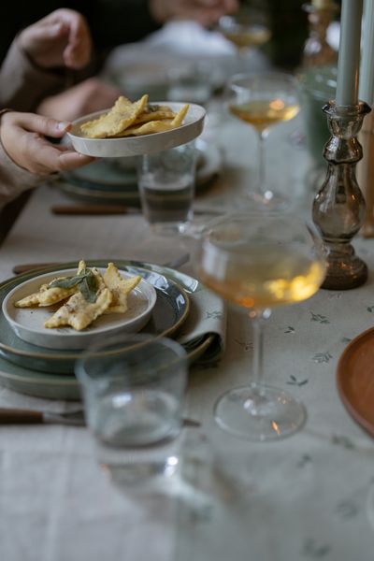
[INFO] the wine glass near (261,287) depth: 86.4 cm
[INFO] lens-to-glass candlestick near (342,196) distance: 108.2 cm
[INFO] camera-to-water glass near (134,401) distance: 85.0 cm
